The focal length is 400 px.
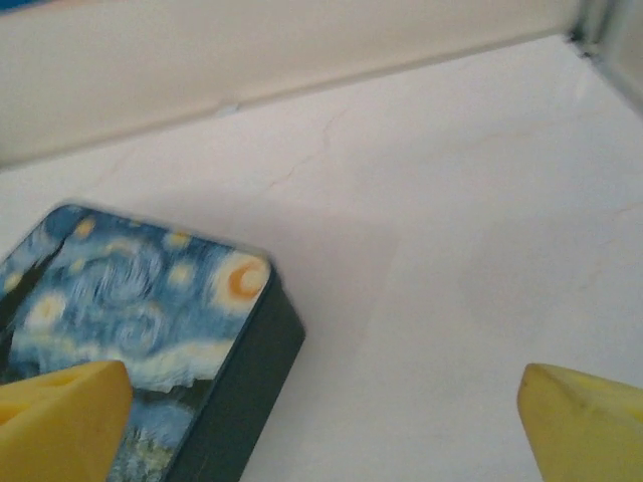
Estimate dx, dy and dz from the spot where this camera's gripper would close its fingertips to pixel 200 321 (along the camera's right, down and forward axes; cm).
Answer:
(-5.7, 0.4, 9.1)

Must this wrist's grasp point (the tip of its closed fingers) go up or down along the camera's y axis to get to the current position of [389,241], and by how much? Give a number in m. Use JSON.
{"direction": "up", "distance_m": 0.033}

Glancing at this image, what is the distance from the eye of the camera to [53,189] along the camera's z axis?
15.86 inches

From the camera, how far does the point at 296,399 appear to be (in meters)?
0.230

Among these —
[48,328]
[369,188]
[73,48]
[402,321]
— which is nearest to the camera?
[48,328]

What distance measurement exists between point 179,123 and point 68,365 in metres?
0.304

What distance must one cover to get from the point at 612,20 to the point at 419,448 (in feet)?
1.401

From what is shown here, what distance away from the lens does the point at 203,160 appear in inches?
14.89

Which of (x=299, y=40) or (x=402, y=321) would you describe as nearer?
(x=402, y=321)

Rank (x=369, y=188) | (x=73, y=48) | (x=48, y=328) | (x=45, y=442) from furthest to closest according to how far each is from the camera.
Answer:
(x=73, y=48) > (x=369, y=188) > (x=48, y=328) > (x=45, y=442)

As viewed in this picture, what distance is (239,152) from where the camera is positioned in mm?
374

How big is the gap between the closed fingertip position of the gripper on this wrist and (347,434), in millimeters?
140

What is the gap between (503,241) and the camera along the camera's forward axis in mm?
261

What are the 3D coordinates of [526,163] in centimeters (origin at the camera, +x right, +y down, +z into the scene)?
(15.6, -5.9, 29.5)

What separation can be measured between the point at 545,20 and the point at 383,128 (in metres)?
0.228

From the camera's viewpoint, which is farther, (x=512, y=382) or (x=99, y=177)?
(x=99, y=177)

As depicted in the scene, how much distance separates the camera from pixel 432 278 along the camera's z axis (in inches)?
10.10

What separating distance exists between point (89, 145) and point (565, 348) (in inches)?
20.67

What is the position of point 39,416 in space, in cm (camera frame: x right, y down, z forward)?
(-4.7, 3.0, 6.6)

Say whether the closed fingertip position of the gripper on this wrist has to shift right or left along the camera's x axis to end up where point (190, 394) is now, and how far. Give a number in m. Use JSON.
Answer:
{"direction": "left", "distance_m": 0.056}

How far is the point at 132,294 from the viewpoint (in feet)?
0.667

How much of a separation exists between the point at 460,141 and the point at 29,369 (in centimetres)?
32.3

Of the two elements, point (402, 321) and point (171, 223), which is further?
point (171, 223)

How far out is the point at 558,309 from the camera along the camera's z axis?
22.8 centimetres

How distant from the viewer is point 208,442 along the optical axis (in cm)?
16.9

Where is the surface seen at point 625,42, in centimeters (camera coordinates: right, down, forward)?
(27.9, -18.1, 35.7)

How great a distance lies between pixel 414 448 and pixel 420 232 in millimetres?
138
